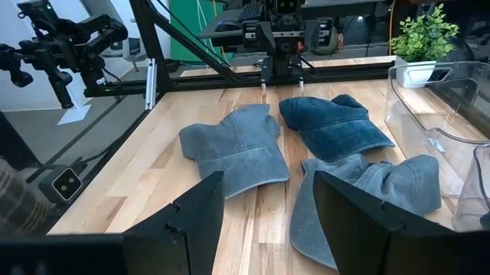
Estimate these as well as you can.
right or left: where does the blue hat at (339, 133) have to go to get to the gray fabric at (232, 147)? left
Which way along the image's horizontal axis does the blue hat need to go to meet the stitched grey brim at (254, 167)? Reply with left or right. left
